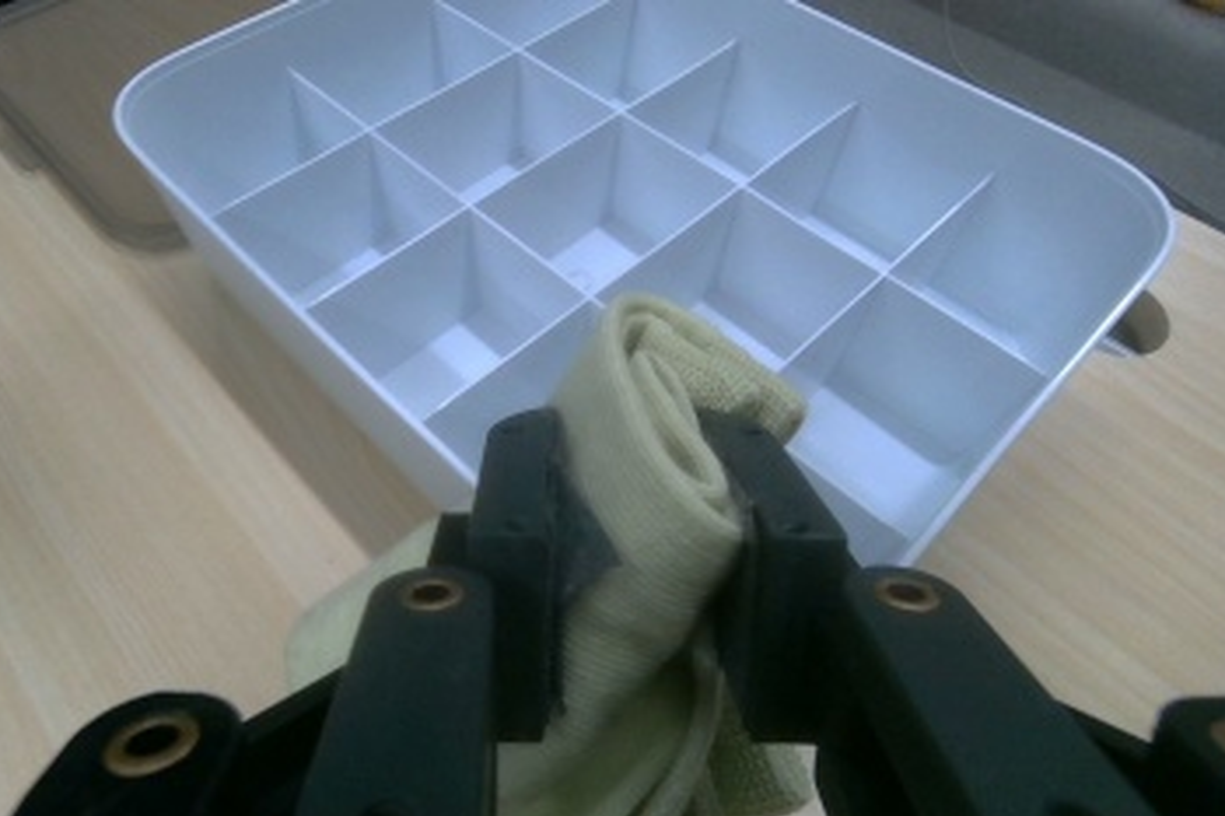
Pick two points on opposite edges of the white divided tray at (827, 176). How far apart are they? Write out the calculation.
Real size: about 31.5 cm
Edge pixels: (165, 194), (1112, 320)
Apparent size = sqrt((1112 - 165)^2 + (320 - 194)^2) = 955 px
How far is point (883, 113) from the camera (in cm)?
30.0
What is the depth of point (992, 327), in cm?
30.5
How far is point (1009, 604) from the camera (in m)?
0.253
